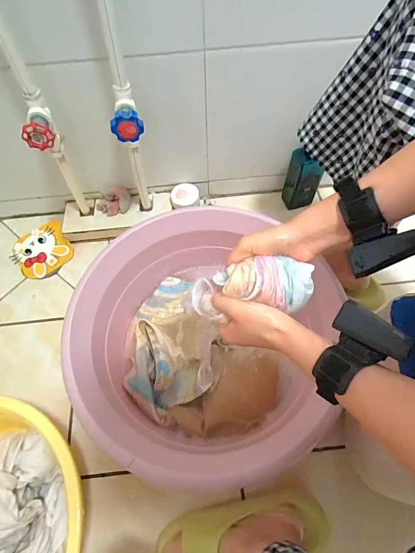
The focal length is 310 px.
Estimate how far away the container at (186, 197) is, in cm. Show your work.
Edge pixels: (170, 197), (200, 197)
Actual span ≈ 7.5 cm
Span in the image = 200 - 170 = 30 px
Distance from the camera = focal length * actual span / span in the image = 310 * 7.5 / 30 = 77.5 cm
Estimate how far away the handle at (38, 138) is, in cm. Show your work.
Edge pixels: (20, 136), (56, 136)
Actual span ≈ 5.9 cm
Span in the image = 56 - 20 = 36 px
Distance from the camera = focal length * actual span / span in the image = 310 * 5.9 / 36 = 50.8 cm
